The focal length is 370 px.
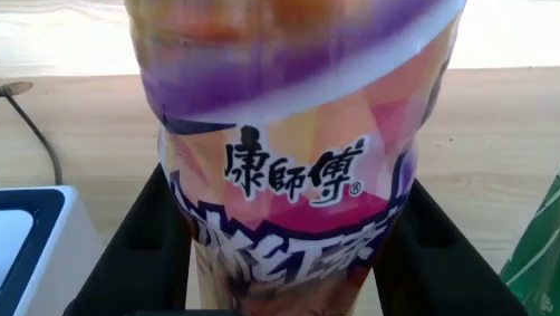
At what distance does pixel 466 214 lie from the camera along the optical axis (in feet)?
0.869

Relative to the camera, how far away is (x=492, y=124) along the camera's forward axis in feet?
1.161

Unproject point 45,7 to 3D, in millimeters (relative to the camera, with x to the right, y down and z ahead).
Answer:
(-282, -182, 415)

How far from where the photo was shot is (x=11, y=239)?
150 mm

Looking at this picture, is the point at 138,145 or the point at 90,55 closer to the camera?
the point at 138,145

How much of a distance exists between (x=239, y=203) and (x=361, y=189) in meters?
0.023

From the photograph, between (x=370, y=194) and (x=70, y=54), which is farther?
(x=70, y=54)

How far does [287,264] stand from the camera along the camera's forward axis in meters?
0.080

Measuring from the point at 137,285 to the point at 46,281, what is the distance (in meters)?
0.099

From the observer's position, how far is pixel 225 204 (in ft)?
0.234

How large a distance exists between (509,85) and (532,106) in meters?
0.045

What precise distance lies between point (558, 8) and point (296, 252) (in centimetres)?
47.0

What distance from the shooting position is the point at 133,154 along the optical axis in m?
0.320

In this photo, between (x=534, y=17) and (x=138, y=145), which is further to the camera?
(x=534, y=17)

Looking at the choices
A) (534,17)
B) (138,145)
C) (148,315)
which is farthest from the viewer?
(534,17)

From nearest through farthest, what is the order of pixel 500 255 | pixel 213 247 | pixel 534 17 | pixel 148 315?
1. pixel 148 315
2. pixel 213 247
3. pixel 500 255
4. pixel 534 17

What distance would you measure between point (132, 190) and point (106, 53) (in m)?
0.253

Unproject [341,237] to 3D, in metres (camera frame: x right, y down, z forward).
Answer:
(0.013, 0.017, 0.078)

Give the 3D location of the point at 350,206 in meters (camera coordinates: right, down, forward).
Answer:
(0.014, 0.009, 0.073)

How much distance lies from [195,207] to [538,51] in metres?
0.490

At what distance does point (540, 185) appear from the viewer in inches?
11.37

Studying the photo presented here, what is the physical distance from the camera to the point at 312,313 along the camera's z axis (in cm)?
9.4

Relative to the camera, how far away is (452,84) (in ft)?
1.362
